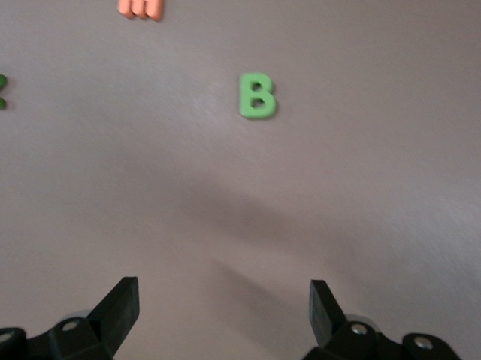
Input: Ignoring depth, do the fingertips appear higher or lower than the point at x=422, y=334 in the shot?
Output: Higher.
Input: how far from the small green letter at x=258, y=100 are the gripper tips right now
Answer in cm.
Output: 13.5 cm.
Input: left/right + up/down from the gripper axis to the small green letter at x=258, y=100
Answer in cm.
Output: 2.1 cm to the right; 11.8 cm up.
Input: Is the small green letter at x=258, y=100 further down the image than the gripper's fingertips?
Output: No.
